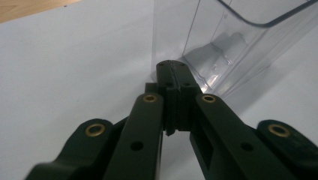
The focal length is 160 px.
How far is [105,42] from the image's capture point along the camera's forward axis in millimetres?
174

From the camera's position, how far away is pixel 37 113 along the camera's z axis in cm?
13.1

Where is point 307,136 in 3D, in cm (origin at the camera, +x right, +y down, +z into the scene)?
(13.0, 4.1, 14.1)

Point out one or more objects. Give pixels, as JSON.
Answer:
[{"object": "box", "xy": [210, 41]}]

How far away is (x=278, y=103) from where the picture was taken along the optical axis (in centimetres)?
15.4

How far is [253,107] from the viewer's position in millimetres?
151

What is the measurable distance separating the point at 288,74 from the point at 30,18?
28.8 cm

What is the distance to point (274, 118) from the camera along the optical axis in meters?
0.147

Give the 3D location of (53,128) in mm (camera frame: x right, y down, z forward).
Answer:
(-82, 30, 126)

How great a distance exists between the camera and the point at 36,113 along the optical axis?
131 millimetres

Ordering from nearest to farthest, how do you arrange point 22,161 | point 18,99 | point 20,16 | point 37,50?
point 22,161, point 18,99, point 37,50, point 20,16

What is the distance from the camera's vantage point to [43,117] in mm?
130

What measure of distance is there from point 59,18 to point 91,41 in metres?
0.052

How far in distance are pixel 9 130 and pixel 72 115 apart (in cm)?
4.5

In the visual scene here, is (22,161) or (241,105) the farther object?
(241,105)

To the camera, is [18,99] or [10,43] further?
[10,43]

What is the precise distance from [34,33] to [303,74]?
291 millimetres

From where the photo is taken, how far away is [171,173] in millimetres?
119
